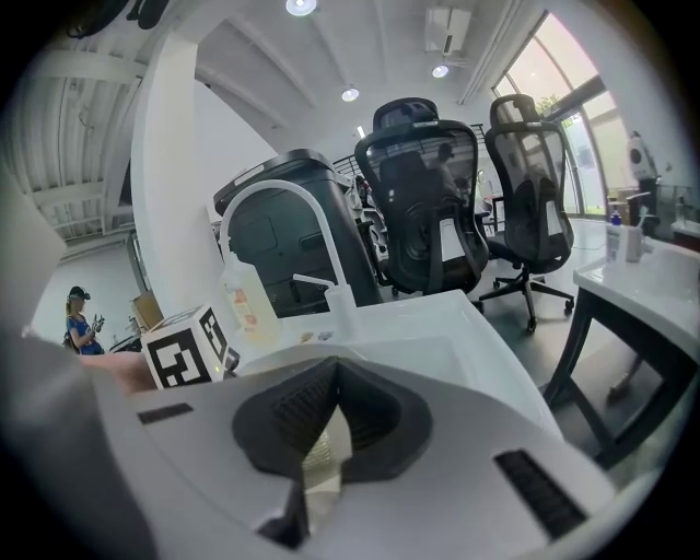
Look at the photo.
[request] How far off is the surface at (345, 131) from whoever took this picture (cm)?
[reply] 414.7 cm.
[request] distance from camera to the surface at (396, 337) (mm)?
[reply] 303 mm.
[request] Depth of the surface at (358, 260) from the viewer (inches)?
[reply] 24.3 in.
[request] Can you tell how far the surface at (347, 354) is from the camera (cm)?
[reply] 30.6 cm.
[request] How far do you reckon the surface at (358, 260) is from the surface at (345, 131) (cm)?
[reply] 574.1 cm.
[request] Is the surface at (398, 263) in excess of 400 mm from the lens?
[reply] Yes.
